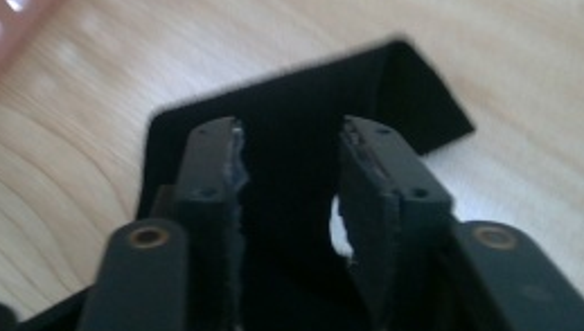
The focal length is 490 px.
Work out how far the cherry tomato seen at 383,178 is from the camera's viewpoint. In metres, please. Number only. Not in frame
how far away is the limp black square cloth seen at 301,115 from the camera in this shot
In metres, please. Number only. 0.180
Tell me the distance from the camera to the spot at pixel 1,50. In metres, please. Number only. 0.164
